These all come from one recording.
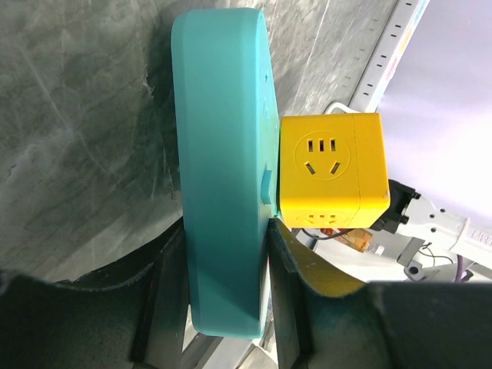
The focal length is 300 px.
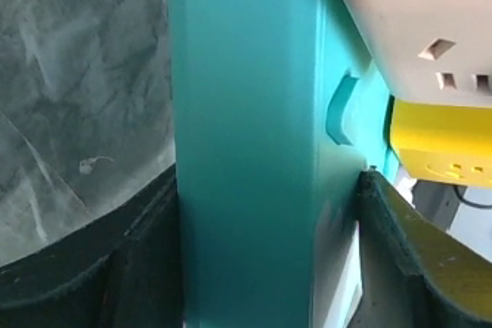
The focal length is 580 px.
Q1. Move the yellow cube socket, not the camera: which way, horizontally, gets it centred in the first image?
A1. left

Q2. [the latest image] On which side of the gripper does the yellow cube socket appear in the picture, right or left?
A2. right

